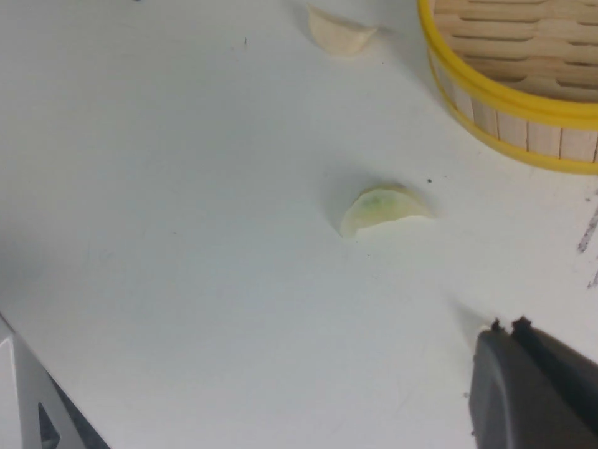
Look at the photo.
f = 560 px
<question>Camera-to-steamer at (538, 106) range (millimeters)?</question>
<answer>About 306 mm</answer>
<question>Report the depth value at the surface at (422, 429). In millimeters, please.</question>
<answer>About 326 mm</answer>
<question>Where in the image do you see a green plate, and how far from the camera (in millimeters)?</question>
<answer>Can't see any green plate</answer>
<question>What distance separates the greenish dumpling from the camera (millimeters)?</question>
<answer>About 377 mm</answer>
